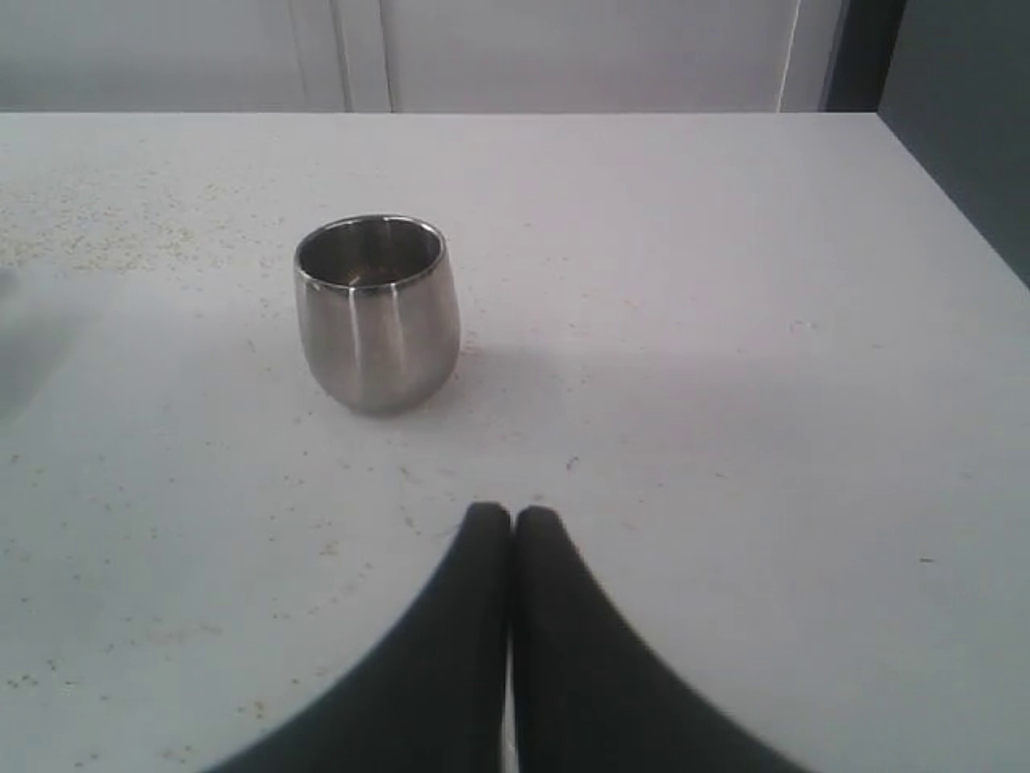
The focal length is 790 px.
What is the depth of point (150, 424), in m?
0.393
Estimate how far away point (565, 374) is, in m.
0.414
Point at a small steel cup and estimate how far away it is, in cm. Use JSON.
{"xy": [377, 311], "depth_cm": 35.0}
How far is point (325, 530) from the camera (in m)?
0.336
